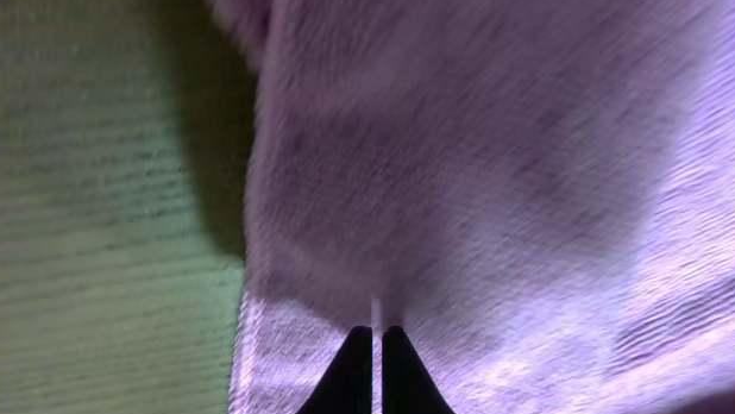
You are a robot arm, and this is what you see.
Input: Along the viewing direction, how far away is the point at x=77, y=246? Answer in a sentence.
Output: The point at x=77, y=246 appears at a camera distance of 8.4 centimetres.
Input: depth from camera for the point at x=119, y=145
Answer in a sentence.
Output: The point at x=119, y=145 has a depth from the camera of 7.6 centimetres.
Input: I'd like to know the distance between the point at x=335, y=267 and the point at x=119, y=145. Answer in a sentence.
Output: A string stretched from the point at x=335, y=267 to the point at x=119, y=145 would measure 5.1 centimetres.
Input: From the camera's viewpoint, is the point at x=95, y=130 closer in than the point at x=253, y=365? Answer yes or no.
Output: Yes.
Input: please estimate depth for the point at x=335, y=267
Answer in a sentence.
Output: The depth of the point at x=335, y=267 is 9.0 centimetres.
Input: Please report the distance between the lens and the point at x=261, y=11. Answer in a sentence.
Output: From the lens, the point at x=261, y=11 is about 6.6 centimetres away.
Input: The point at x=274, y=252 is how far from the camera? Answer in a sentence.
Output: The distance from the camera to the point at x=274, y=252 is 8.6 centimetres.
